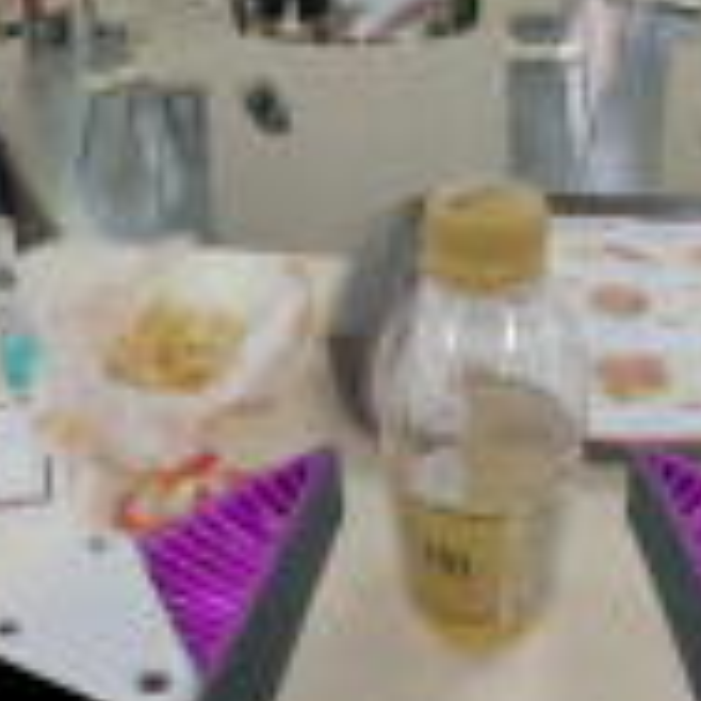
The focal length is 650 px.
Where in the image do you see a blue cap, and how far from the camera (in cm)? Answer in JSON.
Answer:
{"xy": [18, 361], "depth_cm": 36.5}

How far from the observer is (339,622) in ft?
0.839

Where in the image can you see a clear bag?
[167, 361]

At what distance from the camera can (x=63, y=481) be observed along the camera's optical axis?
1.057ft

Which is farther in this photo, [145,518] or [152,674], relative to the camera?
[145,518]

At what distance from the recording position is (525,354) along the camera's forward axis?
0.158 metres

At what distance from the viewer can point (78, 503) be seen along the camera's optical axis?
0.310 m

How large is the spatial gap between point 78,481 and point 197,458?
0.070m

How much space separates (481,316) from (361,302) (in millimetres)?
236

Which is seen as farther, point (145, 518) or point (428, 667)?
point (145, 518)

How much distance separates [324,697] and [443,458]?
0.128m

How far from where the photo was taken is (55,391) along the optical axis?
319 millimetres

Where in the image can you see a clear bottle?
[481,421]

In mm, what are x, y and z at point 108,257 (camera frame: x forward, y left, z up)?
(533, 212, 70)

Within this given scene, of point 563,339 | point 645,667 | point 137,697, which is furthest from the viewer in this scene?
point 645,667

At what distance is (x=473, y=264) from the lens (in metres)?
0.152

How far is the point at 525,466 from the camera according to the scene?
166mm

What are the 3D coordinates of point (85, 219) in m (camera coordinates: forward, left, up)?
(2.372, 1.055, 0.450)

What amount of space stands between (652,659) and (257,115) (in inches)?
28.04

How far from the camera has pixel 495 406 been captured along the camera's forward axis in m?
0.158
